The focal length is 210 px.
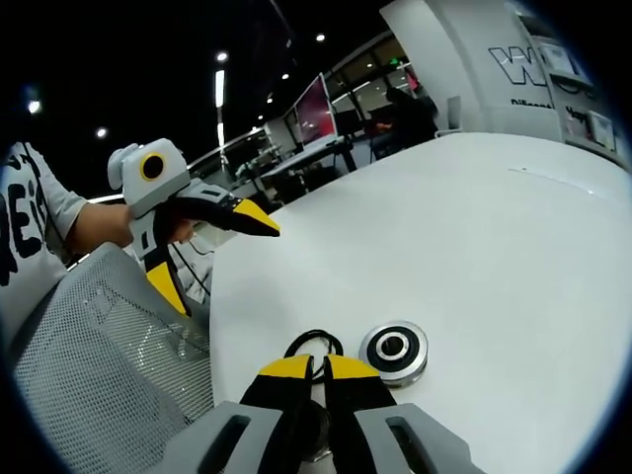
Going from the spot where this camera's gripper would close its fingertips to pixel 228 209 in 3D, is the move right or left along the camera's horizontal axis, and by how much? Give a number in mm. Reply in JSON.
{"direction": "left", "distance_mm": 85}

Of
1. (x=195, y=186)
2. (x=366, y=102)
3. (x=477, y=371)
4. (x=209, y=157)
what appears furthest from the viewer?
(x=209, y=157)

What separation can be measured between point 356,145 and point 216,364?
6.453ft

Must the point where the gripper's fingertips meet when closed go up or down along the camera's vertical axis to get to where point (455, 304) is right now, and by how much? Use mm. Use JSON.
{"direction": "up", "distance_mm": 21}

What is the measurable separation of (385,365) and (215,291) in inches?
11.00

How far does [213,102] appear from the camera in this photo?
260.1cm

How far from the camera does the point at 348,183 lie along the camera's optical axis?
0.522 meters

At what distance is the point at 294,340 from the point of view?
0.523 feet

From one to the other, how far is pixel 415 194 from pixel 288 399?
0.341 meters

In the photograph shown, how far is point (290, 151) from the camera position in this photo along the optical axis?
4632 mm

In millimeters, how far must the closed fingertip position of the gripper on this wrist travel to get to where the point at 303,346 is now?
37

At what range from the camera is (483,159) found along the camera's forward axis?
13.75 inches

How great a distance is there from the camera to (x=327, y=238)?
0.969 ft

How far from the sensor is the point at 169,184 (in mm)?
168

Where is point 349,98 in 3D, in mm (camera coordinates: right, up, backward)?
(586, 2905, -3193)

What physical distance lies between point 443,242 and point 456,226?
36mm

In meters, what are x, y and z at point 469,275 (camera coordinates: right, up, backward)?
(0.128, -0.021, -0.142)

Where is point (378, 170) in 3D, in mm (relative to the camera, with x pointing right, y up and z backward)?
(167, 221, -533)

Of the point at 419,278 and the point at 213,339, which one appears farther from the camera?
the point at 213,339

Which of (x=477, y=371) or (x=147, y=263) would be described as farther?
(x=147, y=263)

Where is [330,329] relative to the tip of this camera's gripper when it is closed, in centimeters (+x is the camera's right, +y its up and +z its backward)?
(0.6, -0.2, -3.4)

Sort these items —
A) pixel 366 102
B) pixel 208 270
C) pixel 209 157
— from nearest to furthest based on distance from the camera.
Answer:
1. pixel 208 270
2. pixel 366 102
3. pixel 209 157

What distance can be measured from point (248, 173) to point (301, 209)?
3.421 meters

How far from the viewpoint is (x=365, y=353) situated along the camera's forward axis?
11.3cm

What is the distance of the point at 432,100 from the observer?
5.027 feet

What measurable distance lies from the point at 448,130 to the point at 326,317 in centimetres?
209.5

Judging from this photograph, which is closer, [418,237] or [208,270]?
[418,237]
